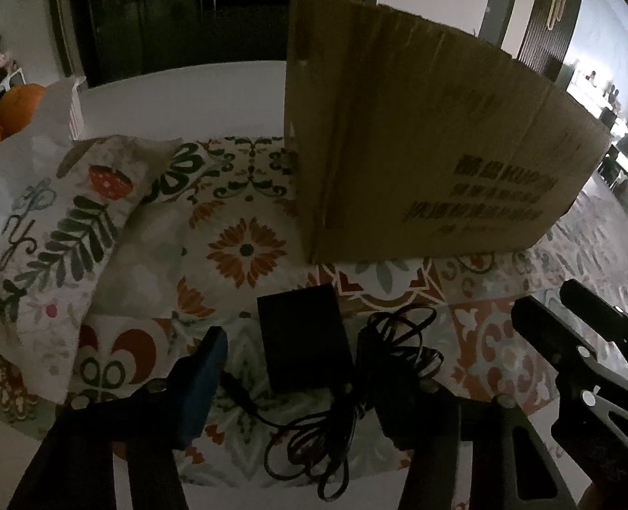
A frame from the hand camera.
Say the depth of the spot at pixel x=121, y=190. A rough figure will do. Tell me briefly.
Maybe 16 centimeters.
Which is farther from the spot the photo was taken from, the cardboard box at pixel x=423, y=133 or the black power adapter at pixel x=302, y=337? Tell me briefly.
The more distant is the black power adapter.
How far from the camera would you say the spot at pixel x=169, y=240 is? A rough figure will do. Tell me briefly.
Roughly 18 centimeters from the viewpoint.
